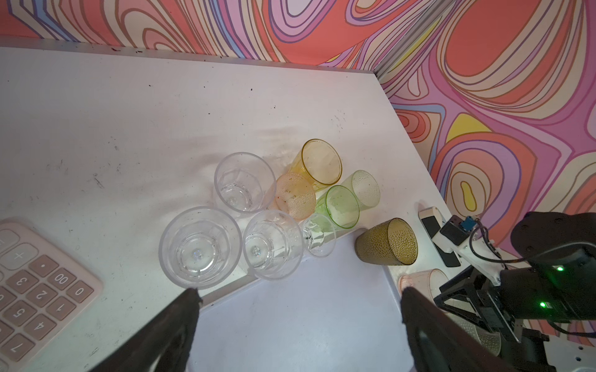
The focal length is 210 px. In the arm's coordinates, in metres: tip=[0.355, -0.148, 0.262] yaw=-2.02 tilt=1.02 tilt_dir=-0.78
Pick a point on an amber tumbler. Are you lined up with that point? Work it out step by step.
Amber tumbler: at (388, 244)
Where the gripper would land, going straight down: (215, 300)
Error right in the picture ≈ 0.252 m
Error up in the picture ≈ 0.076 m
Picture right, in the arm's axes = (cos(yaw), sin(yaw)) = (cos(-2.02), sin(-2.02)) = (-0.434, -0.901)
Picture up, in the arm's axes = (-sin(yaw), cos(yaw)) = (0.901, -0.434)
Move = error right · picture right + error up · picture up = 0.252 · (-0.434, -0.901) + 0.076 · (0.901, -0.434) = (-0.041, -0.260) m
Goal = tip + move = (0.355, -0.148) + (-0.041, -0.260) = (0.314, -0.408) m
Distance to move = √((-0.041)² + (-0.260)²) = 0.263 m
Lined up (within 0.02 m)? 0.263 ≥ 0.02, so no
